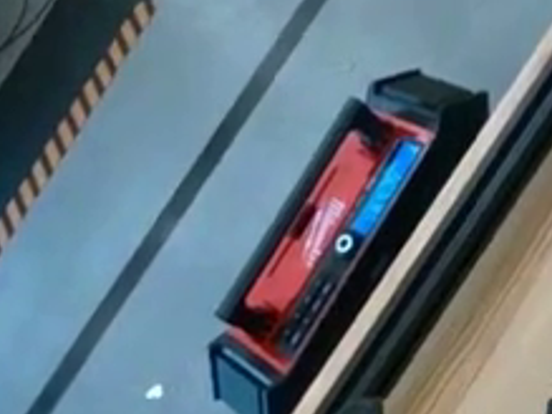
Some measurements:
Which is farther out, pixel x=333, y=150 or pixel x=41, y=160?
pixel x=41, y=160
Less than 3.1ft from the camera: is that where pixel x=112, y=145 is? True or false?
false
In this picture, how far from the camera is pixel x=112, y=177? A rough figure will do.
about 7ft
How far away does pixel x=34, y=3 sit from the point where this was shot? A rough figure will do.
about 10ft
